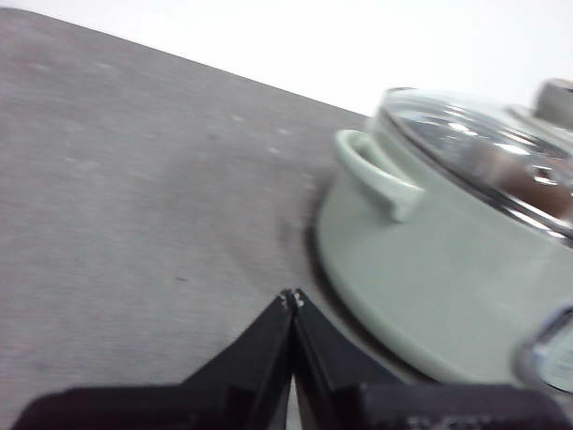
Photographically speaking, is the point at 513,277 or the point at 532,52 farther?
the point at 532,52

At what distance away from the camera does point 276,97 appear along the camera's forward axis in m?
0.722

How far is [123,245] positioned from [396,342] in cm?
20.0

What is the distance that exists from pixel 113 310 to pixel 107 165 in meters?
0.170

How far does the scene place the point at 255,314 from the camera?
0.962 feet

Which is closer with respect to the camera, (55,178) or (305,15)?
(55,178)

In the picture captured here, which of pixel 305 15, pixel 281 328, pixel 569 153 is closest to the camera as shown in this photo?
pixel 281 328

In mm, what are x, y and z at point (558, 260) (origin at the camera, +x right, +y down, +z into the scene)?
(138, 23, 216)

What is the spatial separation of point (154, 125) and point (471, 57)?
598 mm

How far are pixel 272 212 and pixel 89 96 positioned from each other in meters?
0.257

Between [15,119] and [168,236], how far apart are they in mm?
198

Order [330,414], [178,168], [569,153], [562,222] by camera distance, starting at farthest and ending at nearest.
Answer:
[178,168] → [569,153] → [562,222] → [330,414]

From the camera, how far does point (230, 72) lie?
74.6 centimetres

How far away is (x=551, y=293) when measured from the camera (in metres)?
0.221

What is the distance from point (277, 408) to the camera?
10.2 cm

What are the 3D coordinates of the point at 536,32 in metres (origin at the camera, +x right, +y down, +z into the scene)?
(0.447, -0.327, 0.761)

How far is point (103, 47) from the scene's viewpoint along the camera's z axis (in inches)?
24.91

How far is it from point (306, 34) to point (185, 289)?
0.569m

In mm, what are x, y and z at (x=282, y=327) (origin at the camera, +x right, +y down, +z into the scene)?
(-1, 28, 105)

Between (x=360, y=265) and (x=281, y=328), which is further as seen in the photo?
(x=360, y=265)

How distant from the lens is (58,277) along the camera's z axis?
0.265 m

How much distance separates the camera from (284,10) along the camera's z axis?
0.697m

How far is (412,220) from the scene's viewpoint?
9.96 inches
